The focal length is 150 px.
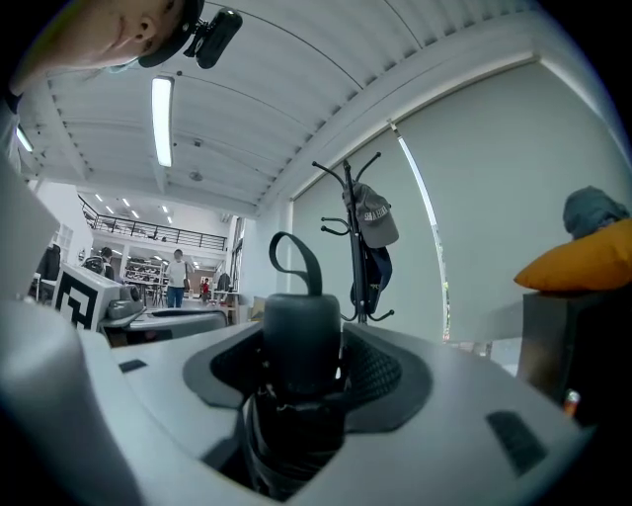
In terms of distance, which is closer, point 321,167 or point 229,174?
point 321,167

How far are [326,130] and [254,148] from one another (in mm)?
982

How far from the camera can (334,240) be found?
1505mm

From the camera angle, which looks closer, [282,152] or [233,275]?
[282,152]

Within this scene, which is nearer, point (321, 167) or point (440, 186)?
point (321, 167)

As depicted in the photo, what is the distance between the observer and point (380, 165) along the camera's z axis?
1183mm

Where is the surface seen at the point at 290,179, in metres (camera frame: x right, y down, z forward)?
(-0.315, -1.076, 2.077)

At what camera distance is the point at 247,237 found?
3401 millimetres

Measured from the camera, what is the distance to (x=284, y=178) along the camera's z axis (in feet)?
6.976

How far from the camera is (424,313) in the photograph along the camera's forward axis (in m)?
0.777

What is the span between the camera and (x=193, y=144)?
140.9 cm

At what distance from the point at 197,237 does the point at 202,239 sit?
16.5 cm

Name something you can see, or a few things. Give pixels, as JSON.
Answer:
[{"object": "umbrella", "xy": [300, 331]}]

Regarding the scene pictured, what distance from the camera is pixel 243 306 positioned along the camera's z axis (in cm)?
267.1

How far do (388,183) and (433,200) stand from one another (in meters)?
0.409

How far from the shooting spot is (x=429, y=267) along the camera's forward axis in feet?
2.647

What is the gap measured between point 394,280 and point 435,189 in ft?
2.307

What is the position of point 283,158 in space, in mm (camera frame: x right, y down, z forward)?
(-407, -1350, 1938)
